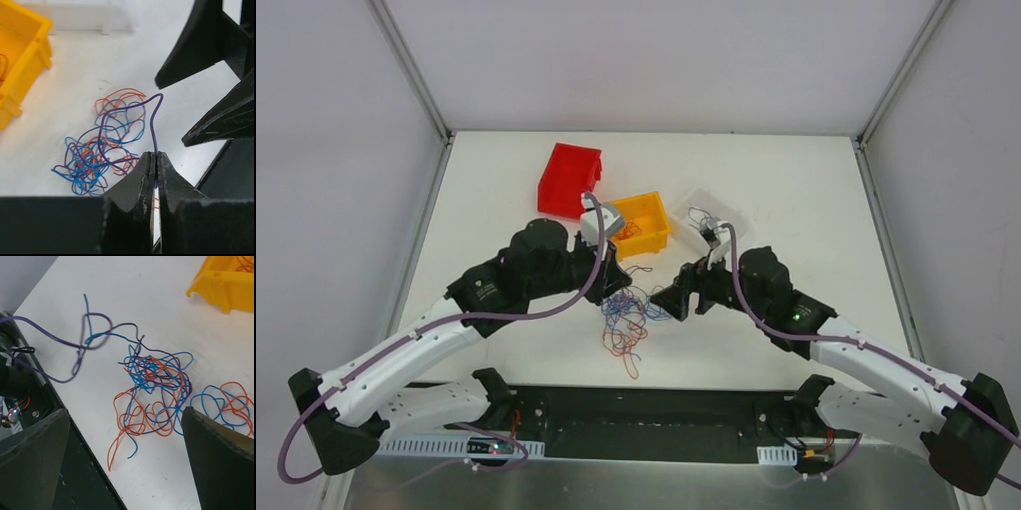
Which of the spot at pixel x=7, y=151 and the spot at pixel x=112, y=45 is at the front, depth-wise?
The spot at pixel x=7, y=151.
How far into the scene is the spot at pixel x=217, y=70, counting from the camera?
Approx. 0.435 m.
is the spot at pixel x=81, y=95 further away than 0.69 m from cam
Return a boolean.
False
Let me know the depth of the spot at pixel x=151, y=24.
Approx. 0.433 m.
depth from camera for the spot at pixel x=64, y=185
Approx. 0.355 m.
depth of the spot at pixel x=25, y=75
Approx. 0.337 m.
